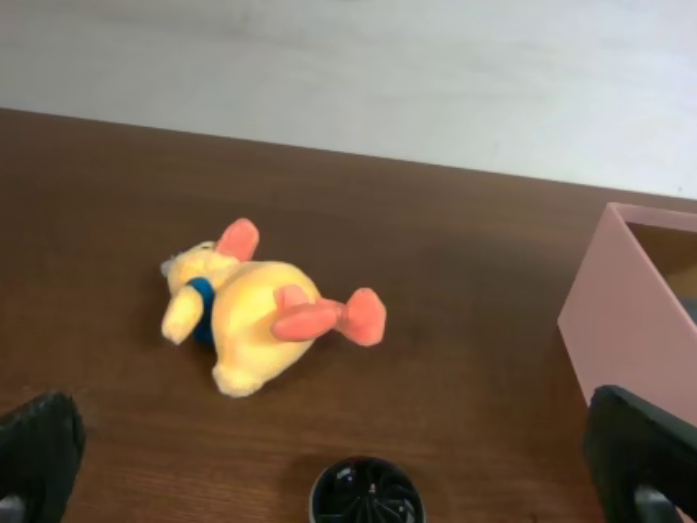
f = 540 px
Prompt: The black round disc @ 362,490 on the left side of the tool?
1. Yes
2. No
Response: 2.

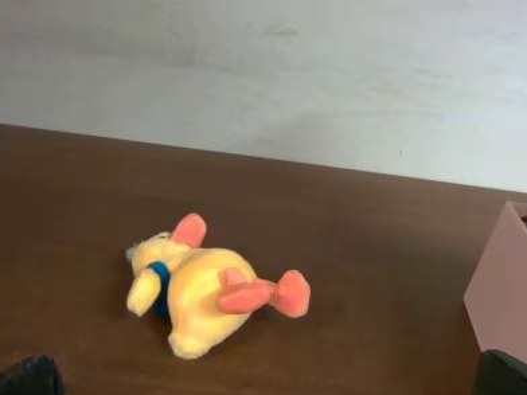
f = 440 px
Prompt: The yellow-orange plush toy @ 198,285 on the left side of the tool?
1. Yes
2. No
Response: 1.

